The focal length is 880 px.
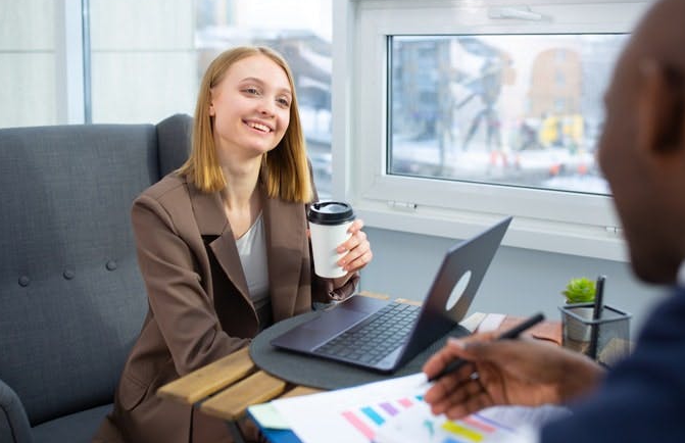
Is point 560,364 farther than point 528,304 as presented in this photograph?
No

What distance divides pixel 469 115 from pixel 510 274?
1.46ft

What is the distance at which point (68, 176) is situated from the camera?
2.05 m

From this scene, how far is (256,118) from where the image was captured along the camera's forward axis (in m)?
1.83

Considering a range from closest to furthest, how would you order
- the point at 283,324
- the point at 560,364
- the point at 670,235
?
1. the point at 670,235
2. the point at 560,364
3. the point at 283,324

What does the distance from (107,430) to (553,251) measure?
44.7 inches

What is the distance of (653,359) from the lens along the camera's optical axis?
1.82 feet

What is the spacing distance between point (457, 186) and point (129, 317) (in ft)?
3.09

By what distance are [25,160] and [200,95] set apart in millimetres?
448

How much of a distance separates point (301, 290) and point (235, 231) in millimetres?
194

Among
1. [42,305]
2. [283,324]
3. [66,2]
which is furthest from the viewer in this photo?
[66,2]

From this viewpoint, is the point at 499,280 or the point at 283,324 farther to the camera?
the point at 499,280

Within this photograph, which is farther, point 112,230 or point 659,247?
point 112,230

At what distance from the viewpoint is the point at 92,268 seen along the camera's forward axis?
2051 millimetres

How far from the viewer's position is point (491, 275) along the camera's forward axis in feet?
7.54

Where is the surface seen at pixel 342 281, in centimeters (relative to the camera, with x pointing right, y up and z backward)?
(0, -13, -191)

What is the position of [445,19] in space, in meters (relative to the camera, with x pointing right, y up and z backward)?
(0.27, 0.54, -2.34)

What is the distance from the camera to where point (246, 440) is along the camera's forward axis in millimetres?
1374

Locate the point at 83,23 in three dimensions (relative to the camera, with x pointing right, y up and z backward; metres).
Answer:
(-0.93, 0.71, -3.16)

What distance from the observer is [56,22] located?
3115 millimetres

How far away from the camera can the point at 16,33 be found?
3.22 meters

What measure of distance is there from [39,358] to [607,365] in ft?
4.04

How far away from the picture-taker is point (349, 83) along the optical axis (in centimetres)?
250
